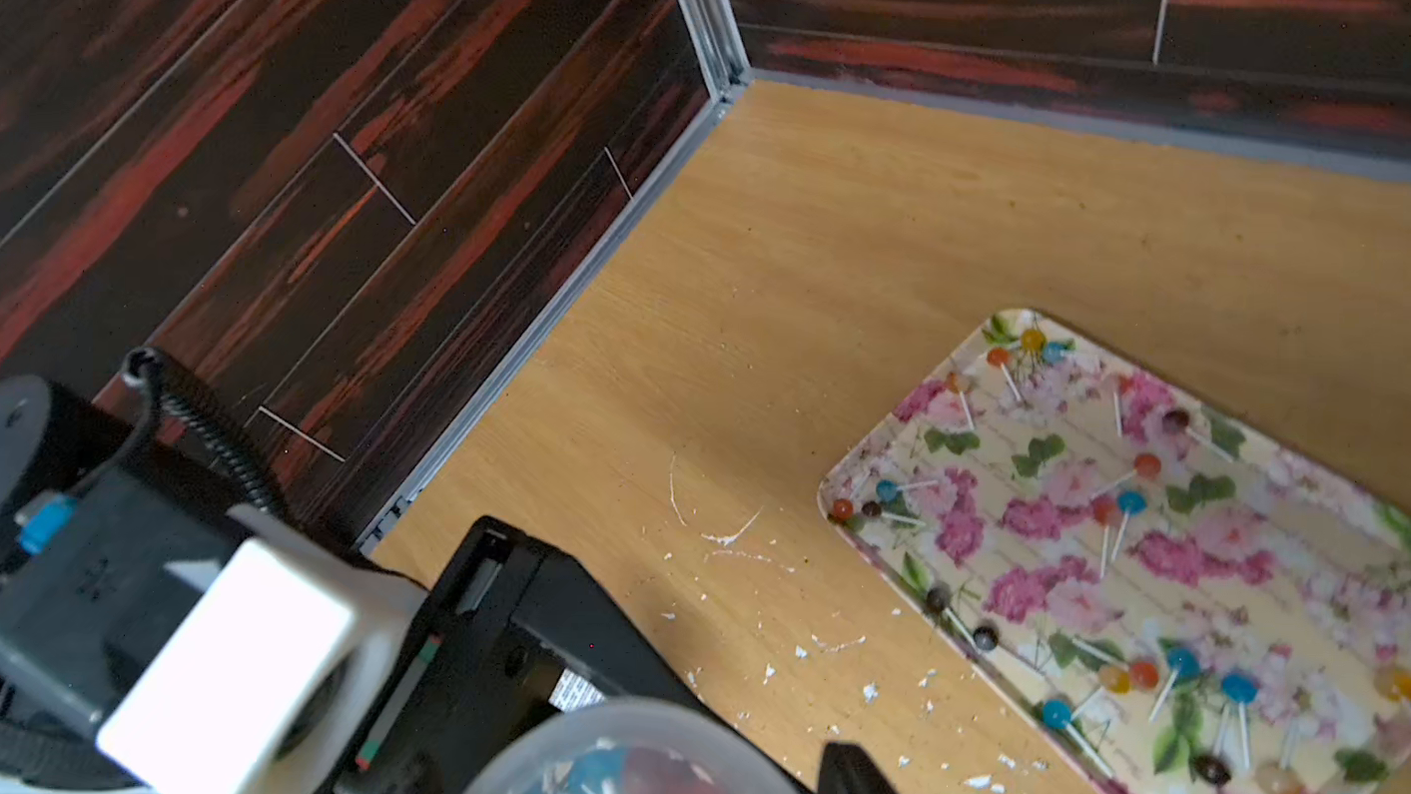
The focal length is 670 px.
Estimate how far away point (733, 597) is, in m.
0.510
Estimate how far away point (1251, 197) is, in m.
0.484
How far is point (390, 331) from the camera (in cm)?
71.0
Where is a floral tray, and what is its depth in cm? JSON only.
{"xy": [1409, 559], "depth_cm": 35.5}
